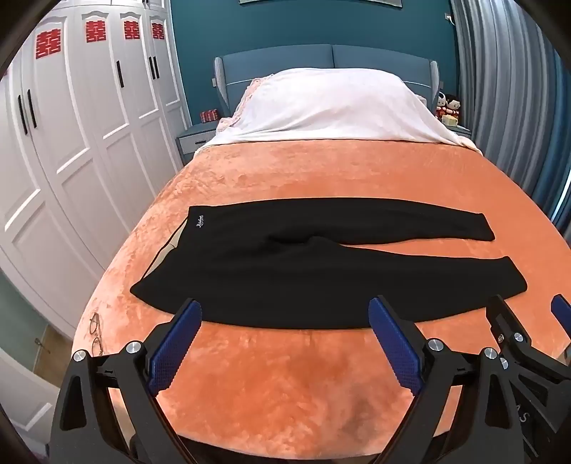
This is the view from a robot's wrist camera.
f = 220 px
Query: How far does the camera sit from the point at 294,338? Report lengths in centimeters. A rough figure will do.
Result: 33 centimeters.
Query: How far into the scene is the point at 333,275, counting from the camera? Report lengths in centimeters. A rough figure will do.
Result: 40 centimeters.
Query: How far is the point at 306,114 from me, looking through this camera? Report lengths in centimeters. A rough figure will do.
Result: 103 centimeters.
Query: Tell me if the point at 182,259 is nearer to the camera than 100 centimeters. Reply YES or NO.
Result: YES.
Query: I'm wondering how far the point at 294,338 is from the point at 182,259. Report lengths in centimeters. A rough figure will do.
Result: 30 centimeters.
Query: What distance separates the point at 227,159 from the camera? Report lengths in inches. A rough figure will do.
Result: 37 inches.
